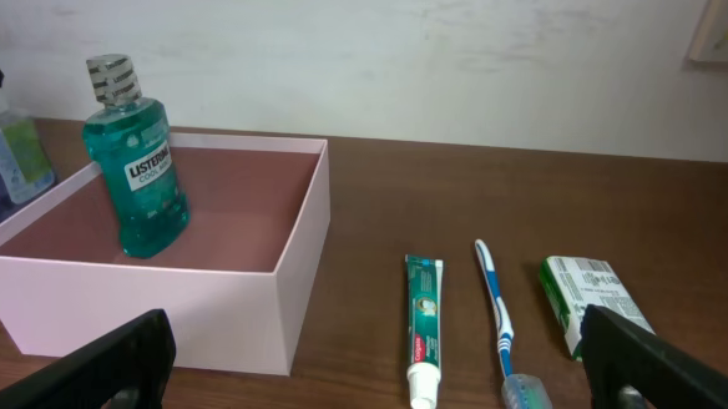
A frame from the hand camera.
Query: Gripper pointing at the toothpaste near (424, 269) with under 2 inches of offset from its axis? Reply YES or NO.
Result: NO
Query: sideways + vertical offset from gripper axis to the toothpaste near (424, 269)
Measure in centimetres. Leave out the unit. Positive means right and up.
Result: 4.8, -14.2
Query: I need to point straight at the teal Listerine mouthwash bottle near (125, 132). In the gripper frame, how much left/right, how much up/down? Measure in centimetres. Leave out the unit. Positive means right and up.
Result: -19.3, -2.5
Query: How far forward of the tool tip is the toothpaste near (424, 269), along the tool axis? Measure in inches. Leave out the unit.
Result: 8.5
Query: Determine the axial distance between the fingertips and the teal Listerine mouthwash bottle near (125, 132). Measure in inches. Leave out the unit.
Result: 9.2
